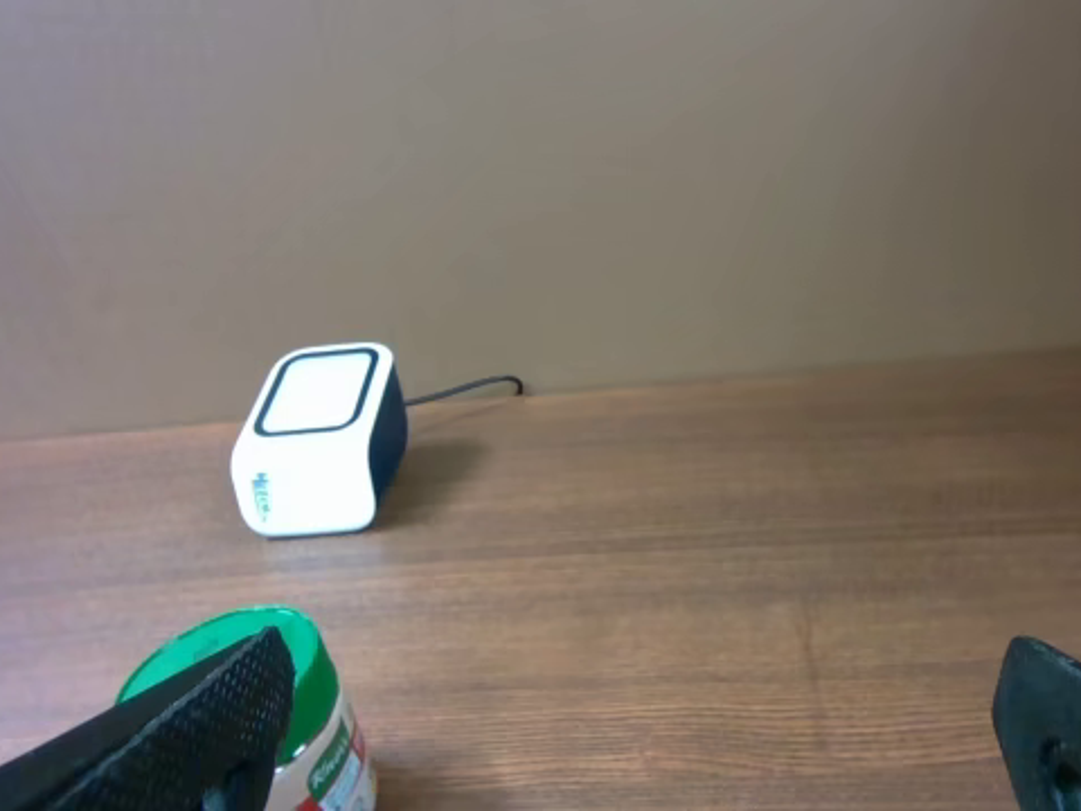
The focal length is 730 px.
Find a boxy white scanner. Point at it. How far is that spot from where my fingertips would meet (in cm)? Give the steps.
Where the fingertips would meet: at (642, 671), depth ~ 9.5 cm
Boxy white scanner: at (318, 451), depth ~ 45.5 cm
Forward = object depth - fingertip depth = 45.5 - 9.5 = 36.0 cm
Right of the fingertips ~ -20.3 cm
Down from the fingertips ~ -0.4 cm
Straight-line distance = sqrt(forward**2 + right**2 + down**2) = sqrt(36.0**2 + (-20.3)**2 + (-0.4)**2) = 41.3 cm
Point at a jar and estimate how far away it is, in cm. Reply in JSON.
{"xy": [323, 751], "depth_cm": 24.8}
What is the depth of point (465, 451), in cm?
56.3
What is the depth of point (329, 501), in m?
0.463
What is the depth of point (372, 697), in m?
0.343
